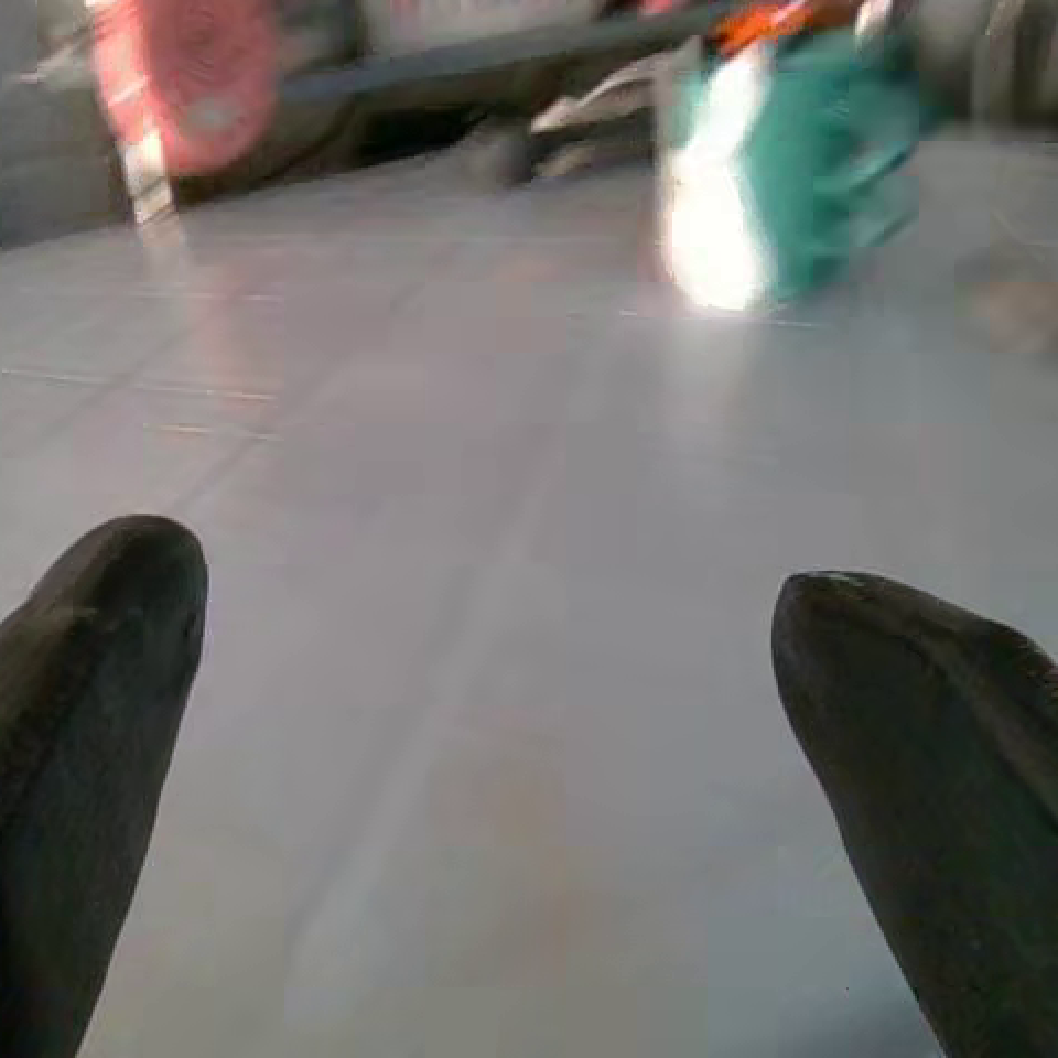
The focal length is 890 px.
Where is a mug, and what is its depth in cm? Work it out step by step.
Pixel: (785, 137)
Edges: (661, 192), (915, 146)
Apparent size = sqrt((915 - 661)^2 + (192 - 146)^2) = 258 px
True size: about 10.2 cm
Depth = focal length * true size / apparent size = 890 * 10.2 / 258 = 35.2 cm
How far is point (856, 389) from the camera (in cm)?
29.8
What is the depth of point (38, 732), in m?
0.063
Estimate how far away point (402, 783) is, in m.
0.183
